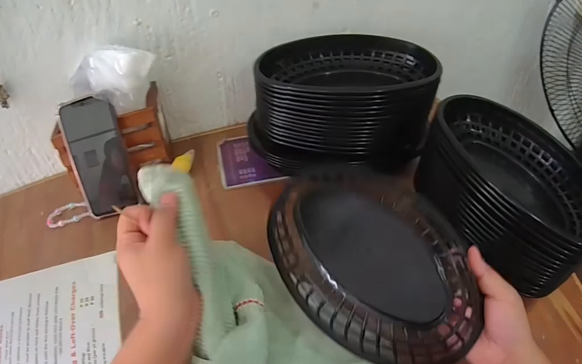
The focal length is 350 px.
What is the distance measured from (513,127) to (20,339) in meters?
0.657

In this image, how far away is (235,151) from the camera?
0.519 m

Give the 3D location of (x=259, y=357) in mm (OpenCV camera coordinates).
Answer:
(-25, 141, 258)

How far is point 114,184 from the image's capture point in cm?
42.2

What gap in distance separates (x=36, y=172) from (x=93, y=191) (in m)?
0.190

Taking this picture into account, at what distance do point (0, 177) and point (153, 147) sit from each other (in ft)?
1.067

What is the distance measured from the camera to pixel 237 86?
0.529 meters

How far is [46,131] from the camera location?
1.483 ft

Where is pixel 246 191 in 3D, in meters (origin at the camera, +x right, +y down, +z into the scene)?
(-0.061, 0.013, 0.476)

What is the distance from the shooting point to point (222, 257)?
13.99 inches

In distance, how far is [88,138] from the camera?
15.36 inches

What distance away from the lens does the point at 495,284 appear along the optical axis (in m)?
0.244

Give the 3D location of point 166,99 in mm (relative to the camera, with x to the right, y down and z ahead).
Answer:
(-187, -129, 505)

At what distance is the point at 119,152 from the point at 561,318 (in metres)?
0.605

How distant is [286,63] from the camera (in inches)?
18.24

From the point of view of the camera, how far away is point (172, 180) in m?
0.293

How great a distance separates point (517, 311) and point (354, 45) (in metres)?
0.385
